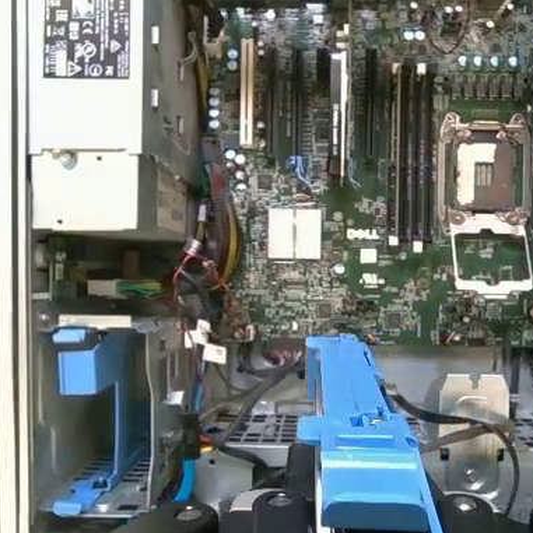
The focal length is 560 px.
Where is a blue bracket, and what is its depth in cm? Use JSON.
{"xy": [374, 486], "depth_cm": 10.3}
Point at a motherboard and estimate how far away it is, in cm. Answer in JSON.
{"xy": [406, 136], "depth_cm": 46.4}
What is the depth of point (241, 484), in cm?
39.9
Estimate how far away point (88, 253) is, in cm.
38.3
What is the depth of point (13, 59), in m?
0.318
